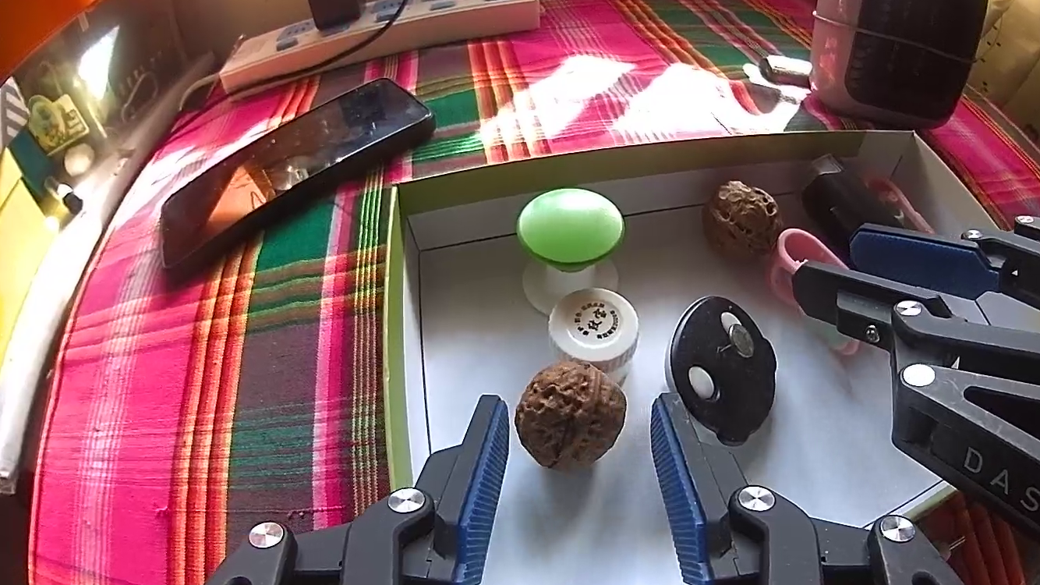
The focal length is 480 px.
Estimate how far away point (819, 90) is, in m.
0.251
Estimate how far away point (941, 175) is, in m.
0.176
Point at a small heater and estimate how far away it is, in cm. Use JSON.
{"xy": [898, 21], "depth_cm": 19.5}
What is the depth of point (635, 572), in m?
0.112
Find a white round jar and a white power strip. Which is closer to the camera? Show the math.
White round jar: at (594, 333), depth ≈ 13.8 cm
White power strip: at (443, 24), depth ≈ 29.6 cm
Depths: 13.8 < 29.6
Answer: white round jar
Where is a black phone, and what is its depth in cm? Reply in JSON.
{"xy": [298, 161], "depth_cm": 20.6}
